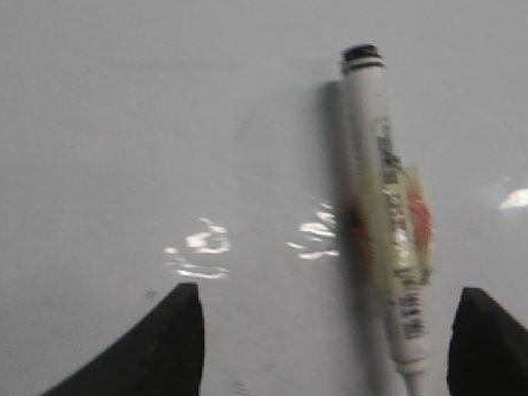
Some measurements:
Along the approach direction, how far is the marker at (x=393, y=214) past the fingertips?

Around 8.1cm to go.

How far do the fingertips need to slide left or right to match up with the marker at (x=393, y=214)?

From here, 2.3cm to the right.

